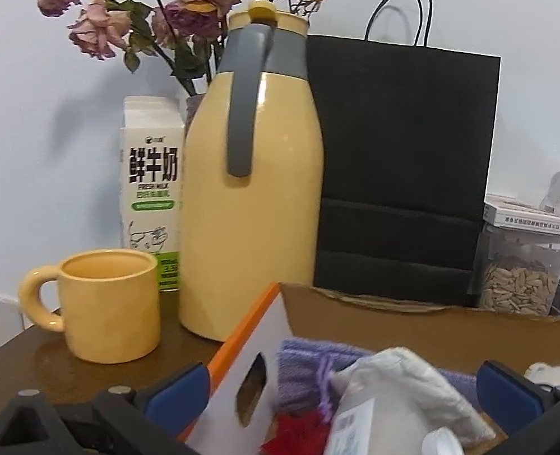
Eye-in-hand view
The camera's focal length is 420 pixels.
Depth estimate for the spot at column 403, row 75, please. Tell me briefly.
Looks like 450 mm.

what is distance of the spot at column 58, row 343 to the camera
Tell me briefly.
The spot at column 58, row 343 sits about 344 mm away.

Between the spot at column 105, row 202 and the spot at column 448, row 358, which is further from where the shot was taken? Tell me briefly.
The spot at column 105, row 202 is further away.

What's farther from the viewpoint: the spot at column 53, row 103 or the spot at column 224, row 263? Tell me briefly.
My answer is the spot at column 53, row 103.

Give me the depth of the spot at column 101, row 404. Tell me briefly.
It's 85 mm away.

